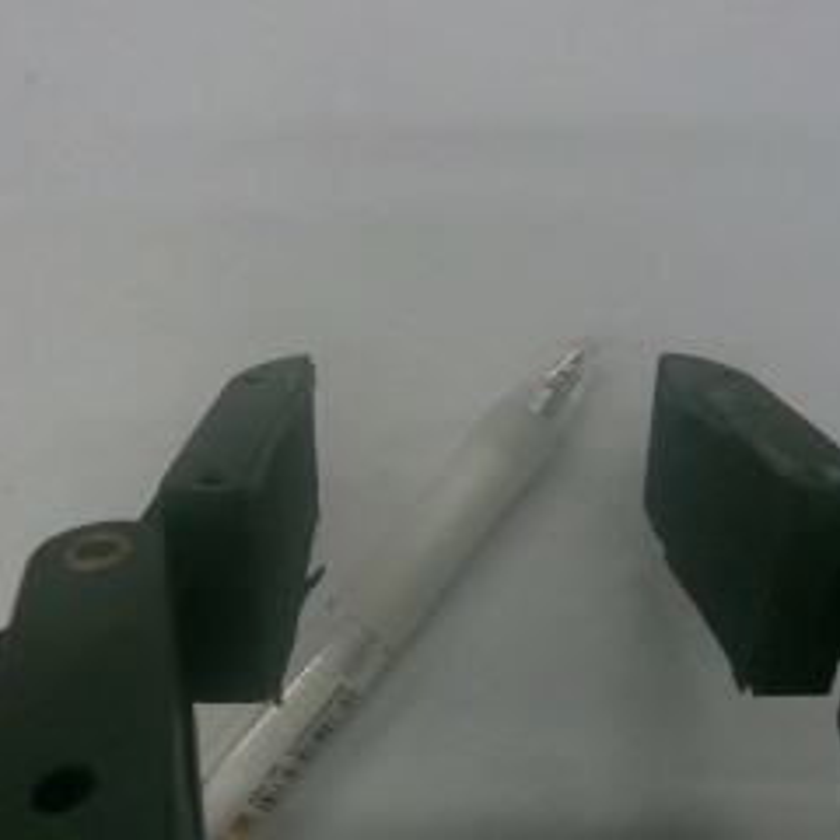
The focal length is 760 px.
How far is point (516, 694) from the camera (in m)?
0.107
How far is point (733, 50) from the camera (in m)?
0.149
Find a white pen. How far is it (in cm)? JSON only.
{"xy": [365, 621], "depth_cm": 11.1}
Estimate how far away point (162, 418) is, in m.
0.126
